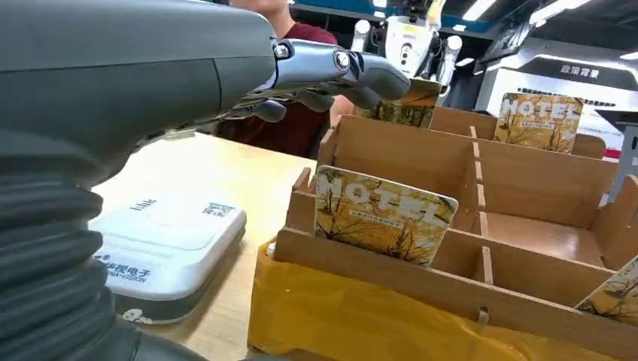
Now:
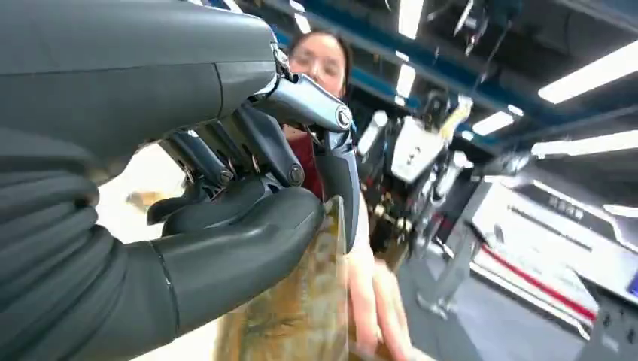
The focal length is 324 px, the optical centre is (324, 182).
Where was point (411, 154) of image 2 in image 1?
[404, 53]
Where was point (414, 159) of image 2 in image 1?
[408, 56]
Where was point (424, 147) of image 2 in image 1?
[414, 41]
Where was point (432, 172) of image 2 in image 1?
[429, 63]
